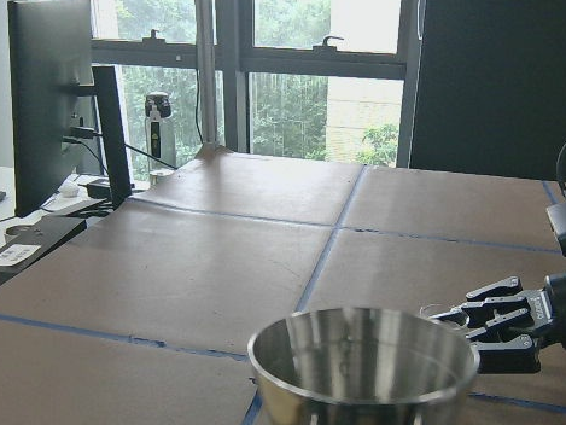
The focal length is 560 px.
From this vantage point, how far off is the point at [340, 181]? 1212 millimeters
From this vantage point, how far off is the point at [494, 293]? 573 millimeters
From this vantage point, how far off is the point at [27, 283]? 772 millimeters
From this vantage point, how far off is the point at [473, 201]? 1107 millimeters
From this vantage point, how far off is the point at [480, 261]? 850 millimeters
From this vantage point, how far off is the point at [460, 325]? 566 millimeters
